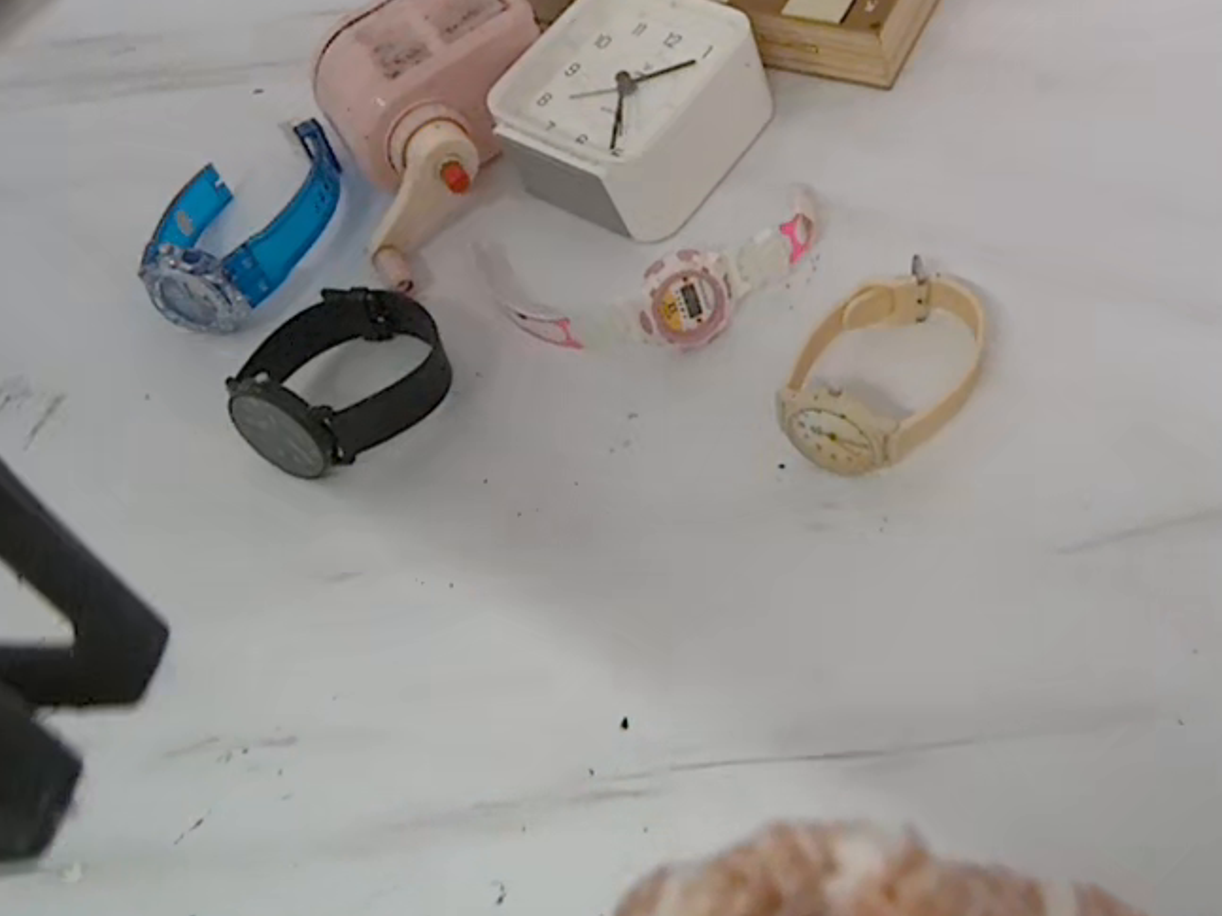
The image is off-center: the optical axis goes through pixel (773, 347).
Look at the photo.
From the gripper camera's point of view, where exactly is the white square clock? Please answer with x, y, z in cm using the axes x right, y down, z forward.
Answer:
-4.4, -7.5, 48.2
